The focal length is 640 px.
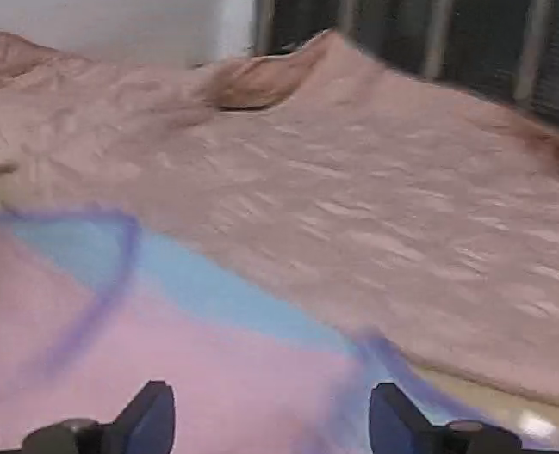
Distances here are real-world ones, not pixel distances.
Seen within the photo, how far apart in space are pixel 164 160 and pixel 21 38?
282 millimetres

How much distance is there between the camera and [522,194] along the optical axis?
62.3 centimetres

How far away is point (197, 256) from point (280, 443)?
0.177m

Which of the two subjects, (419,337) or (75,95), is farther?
(75,95)

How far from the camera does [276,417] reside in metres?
0.305

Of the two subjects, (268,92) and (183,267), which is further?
(268,92)

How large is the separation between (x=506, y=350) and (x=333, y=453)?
14.5cm

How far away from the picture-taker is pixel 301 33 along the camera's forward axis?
985 millimetres

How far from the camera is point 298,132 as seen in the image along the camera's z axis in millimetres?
710

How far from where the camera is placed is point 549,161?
0.735 m

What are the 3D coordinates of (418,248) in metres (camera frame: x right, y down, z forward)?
(0.107, 0.016, 0.487)

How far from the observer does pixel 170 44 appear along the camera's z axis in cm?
98.0

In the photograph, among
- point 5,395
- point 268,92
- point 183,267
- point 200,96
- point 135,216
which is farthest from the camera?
point 268,92

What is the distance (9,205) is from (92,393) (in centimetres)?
24.7

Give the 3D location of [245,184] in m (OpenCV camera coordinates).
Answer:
(-0.030, -0.037, 0.560)

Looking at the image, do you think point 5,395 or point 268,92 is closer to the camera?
point 5,395

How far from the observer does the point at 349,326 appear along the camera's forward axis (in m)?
0.382

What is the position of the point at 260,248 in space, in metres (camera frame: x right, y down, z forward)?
(-0.014, 0.016, 0.458)

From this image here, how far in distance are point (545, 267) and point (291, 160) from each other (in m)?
0.269

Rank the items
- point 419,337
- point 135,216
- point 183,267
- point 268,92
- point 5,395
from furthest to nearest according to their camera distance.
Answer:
point 268,92, point 135,216, point 183,267, point 419,337, point 5,395

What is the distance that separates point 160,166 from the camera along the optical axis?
0.568 m

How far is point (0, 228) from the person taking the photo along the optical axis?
0.458m

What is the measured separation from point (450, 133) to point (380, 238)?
0.342 metres
